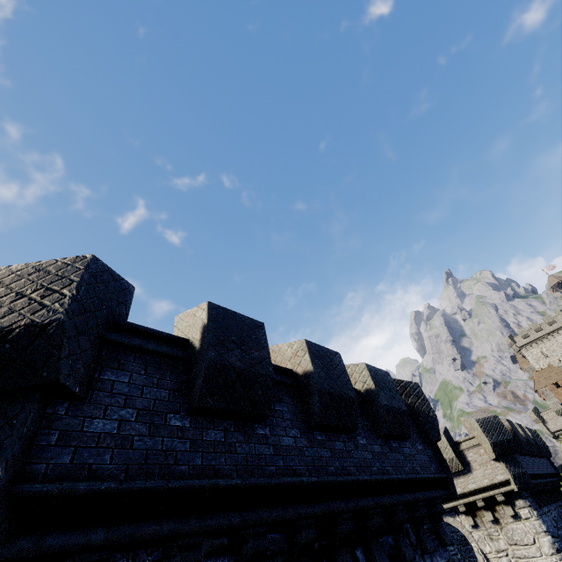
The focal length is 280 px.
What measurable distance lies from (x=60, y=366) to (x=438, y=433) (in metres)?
9.85

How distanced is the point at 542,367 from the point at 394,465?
70197 millimetres

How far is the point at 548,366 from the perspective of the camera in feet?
179

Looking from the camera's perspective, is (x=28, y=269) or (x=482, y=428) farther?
(x=482, y=428)

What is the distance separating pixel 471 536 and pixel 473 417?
18.6ft

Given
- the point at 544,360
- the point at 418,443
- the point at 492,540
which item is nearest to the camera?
the point at 418,443

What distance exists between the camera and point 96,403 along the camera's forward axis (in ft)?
10.8

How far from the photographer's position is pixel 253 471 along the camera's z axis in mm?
4113

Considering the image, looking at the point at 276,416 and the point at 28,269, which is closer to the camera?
the point at 28,269

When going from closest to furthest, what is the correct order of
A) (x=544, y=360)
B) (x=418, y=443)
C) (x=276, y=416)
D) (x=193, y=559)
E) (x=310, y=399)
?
1. (x=193, y=559)
2. (x=276, y=416)
3. (x=310, y=399)
4. (x=418, y=443)
5. (x=544, y=360)

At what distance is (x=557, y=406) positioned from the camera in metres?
43.0

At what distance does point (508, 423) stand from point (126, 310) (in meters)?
21.0

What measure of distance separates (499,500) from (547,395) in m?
55.0

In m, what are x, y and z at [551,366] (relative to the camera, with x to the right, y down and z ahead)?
(52.09, 16.46, 54.03)

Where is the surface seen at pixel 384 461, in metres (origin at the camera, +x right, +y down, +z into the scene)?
(2.38, 4.15, 6.47)

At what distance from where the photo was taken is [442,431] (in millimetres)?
16297

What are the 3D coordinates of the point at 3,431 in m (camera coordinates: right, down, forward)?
(-2.58, 1.40, 2.62)

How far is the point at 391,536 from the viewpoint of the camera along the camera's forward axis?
5.84 m

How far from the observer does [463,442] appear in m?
15.7

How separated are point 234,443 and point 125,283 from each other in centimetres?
311

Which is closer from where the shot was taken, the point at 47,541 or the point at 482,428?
the point at 47,541

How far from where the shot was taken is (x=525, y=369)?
66.9 meters

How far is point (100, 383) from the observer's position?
3.46 meters
